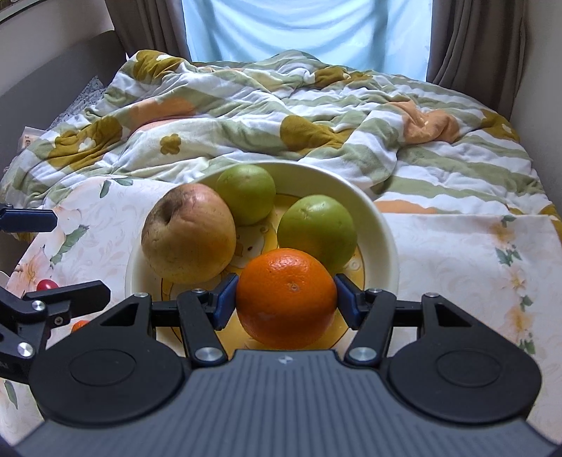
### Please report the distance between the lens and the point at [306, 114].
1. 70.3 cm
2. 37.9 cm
1

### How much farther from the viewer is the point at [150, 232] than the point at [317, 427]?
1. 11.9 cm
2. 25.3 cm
1

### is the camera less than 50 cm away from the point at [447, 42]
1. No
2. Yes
1

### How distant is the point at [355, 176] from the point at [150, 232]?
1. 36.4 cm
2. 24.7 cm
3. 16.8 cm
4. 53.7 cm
1

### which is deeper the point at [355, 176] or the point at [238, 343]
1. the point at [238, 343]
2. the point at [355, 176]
2

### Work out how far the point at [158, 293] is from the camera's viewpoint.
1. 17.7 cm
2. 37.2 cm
1

